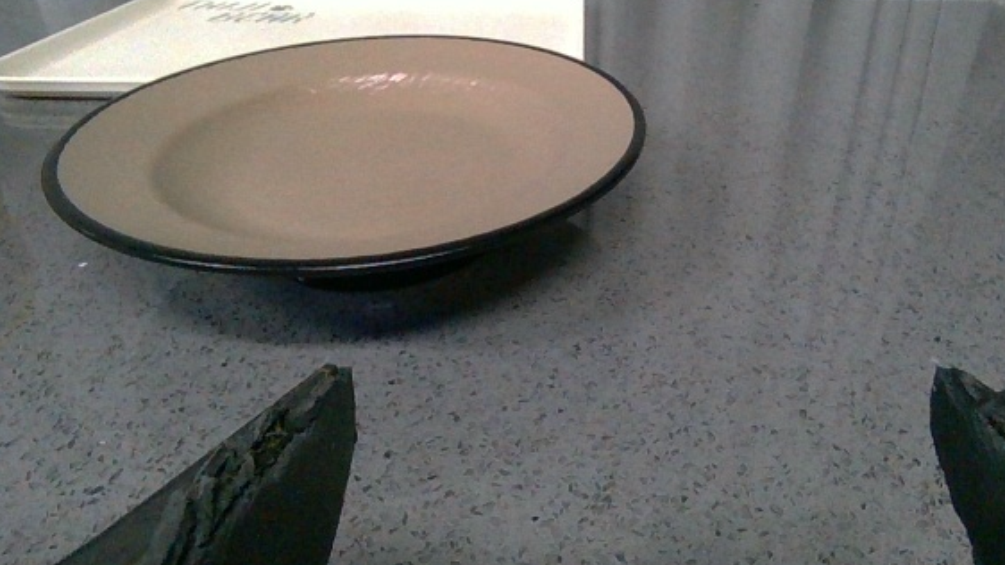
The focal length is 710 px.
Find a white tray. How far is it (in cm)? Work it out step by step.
Location: (181, 27)
Edge pixels: (19, 50), (584, 5)
Apparent span = sqrt((584 - 19)^2 + (50 - 5)^2) = 567 px
True span: about 41.6 cm
Depth = focal length * true span / apparent span = 710 * 41.6 / 567 = 52.1 cm
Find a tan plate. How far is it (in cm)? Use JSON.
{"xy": [347, 156], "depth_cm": 31.9}
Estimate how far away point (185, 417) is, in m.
0.209
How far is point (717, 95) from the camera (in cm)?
45.7
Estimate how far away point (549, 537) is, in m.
0.176
